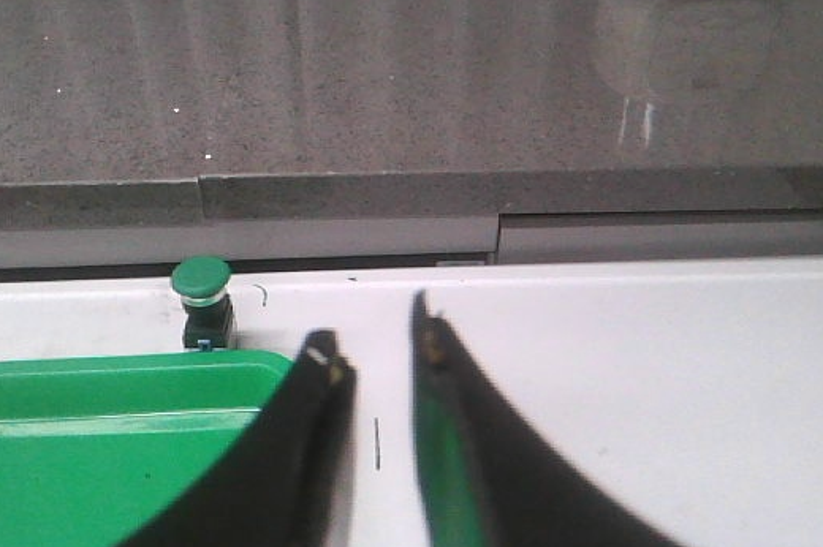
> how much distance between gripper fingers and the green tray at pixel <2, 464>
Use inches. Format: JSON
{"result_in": 17.2}
